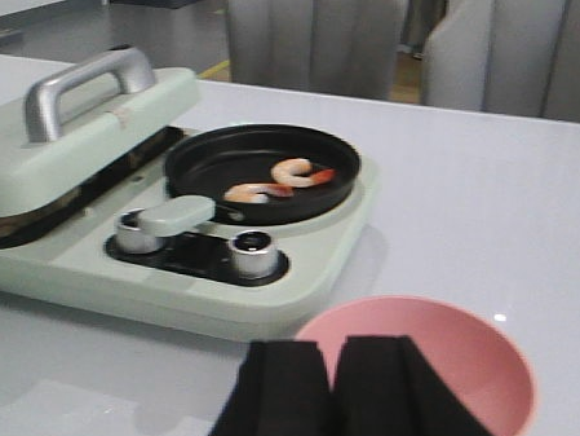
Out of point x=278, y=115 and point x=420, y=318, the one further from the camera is point x=278, y=115.
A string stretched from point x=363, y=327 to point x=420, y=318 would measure 1.5 inches.
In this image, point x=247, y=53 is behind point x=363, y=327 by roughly 52.5 inches.
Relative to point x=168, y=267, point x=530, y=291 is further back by 3.0 inches.
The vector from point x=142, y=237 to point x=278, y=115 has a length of 18.0 inches.
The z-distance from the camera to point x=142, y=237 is 16.9 inches.
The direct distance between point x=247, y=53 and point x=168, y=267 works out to 54.9 inches.
